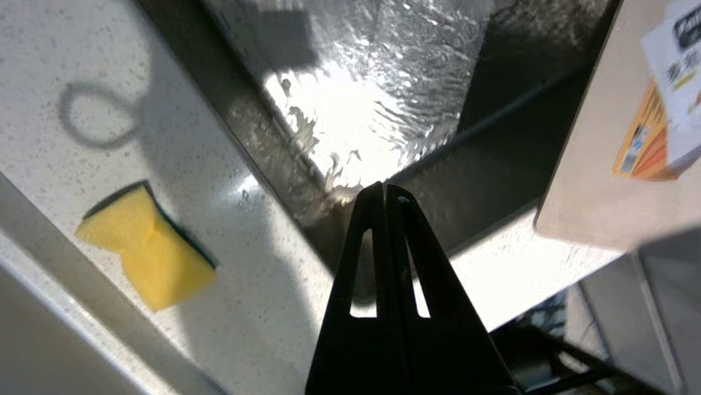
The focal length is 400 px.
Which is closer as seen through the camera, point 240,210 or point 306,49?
point 240,210

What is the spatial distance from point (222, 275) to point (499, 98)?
420 millimetres

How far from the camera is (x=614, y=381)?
61.8 cm

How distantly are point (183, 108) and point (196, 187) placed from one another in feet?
0.200

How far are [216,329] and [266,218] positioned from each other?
0.383ft

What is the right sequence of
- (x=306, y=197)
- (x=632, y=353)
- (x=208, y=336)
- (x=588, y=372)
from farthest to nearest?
(x=632, y=353) → (x=588, y=372) → (x=306, y=197) → (x=208, y=336)

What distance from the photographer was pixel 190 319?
35.0 centimetres

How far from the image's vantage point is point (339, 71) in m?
0.505

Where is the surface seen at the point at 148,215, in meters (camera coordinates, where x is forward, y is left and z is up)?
(0.301, 0.153, -0.014)

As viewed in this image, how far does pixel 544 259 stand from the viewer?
1.237 feet

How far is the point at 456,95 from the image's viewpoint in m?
0.534

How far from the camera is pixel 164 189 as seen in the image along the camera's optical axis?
1.026 feet

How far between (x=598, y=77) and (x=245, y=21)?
1.215ft

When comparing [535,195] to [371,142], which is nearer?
[535,195]

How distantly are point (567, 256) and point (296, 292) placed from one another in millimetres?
260

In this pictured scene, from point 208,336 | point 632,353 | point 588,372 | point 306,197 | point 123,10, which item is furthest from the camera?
point 632,353

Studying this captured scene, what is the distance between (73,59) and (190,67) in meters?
0.076

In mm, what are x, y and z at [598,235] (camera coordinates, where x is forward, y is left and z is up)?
(374, -235, -36)

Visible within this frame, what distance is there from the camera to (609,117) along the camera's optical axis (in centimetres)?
33.7

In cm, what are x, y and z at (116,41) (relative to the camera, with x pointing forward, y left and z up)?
(27.9, 16.2, 10.7)

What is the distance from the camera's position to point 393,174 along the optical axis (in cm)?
55.5

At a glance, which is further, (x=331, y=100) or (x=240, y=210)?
(x=331, y=100)

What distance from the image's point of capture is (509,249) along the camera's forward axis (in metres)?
0.368
